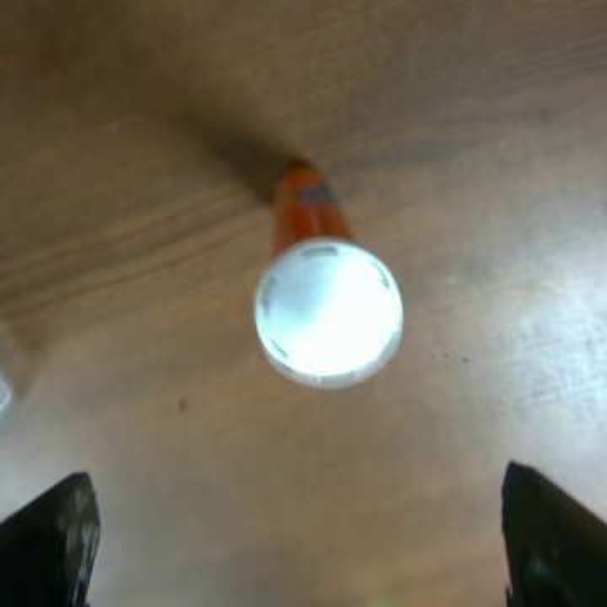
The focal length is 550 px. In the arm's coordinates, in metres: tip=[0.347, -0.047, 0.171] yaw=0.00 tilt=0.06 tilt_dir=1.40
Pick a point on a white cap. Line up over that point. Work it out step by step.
White cap: pixel (329, 304)
Where the gripper would land: (277, 377)
Error right in the image: about 0.013 m
Error up in the image: about 0.021 m
Image right, in the arm's axes = (cos(yaw), sin(yaw)) = (cos(0.00), sin(0.00)) = (1.000, 0.000)
Image up, in the arm's axes = (-sin(yaw), cos(yaw)) = (0.000, 1.000)
Move = error right * image right + error up * image up = 0.013 * (1.000, 0.000) + 0.021 * (0.000, 1.000) = (0.013, 0.021) m
New position = tip + move = (0.347, -0.047) + (0.013, 0.021) = (0.360, -0.026) m
Length of the move = sqrt(0.013^2 + 0.021^2) = 0.025 m
Already lined up (within 0.02 m)? 0.025 >= 0.02, so no
